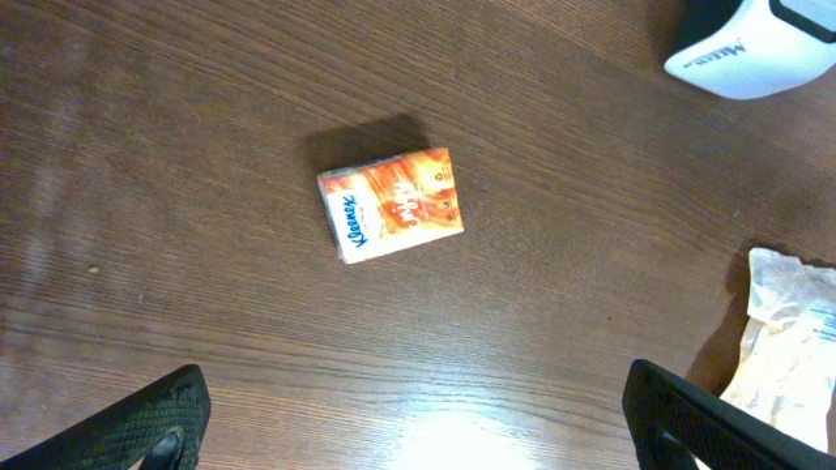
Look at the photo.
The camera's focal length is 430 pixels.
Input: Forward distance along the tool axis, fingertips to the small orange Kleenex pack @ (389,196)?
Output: 155 mm
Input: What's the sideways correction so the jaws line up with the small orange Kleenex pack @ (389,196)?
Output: Left 16 mm
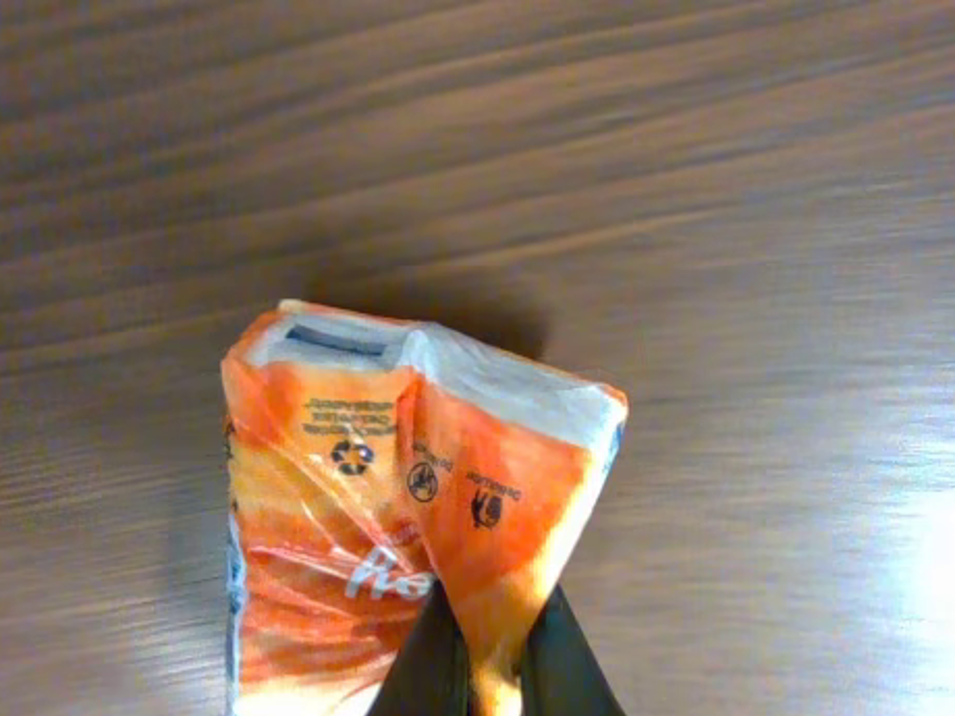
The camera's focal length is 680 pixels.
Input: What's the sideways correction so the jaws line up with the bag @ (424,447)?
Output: Left 8 mm
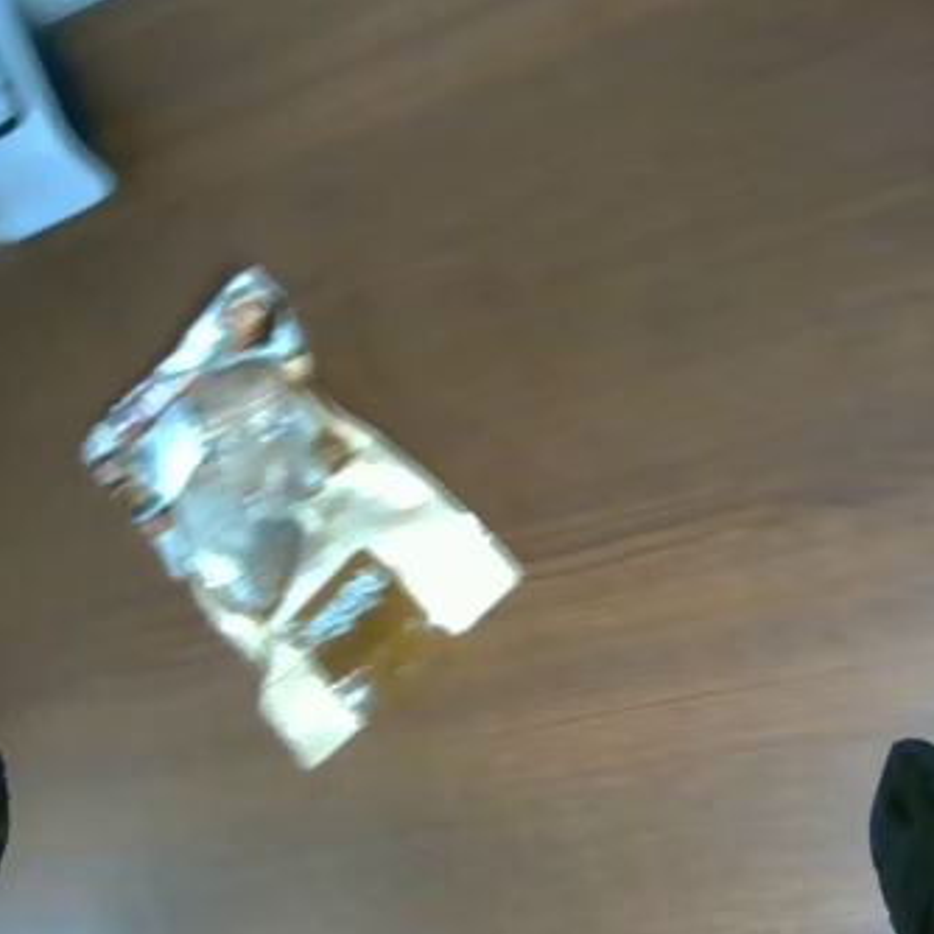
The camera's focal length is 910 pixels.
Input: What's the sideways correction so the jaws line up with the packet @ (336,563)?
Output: Left 53 mm
